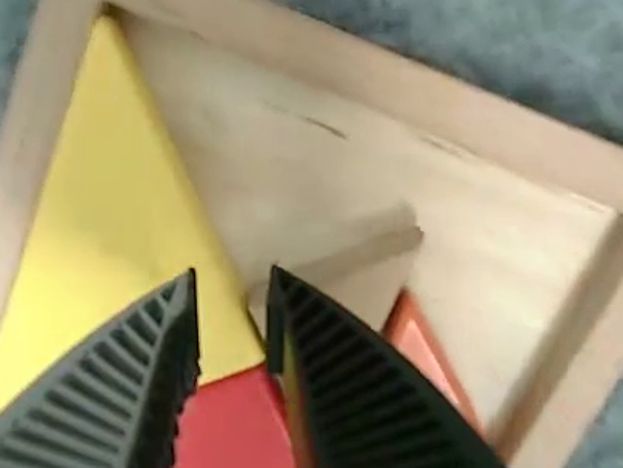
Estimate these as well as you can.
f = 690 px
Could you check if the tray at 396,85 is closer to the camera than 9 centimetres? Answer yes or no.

No

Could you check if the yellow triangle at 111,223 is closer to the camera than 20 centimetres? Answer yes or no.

Yes

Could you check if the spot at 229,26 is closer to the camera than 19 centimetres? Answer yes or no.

Yes

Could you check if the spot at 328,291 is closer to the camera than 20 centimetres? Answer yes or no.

Yes

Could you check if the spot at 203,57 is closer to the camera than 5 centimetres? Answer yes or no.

No

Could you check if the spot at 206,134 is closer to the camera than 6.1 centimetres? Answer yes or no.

No

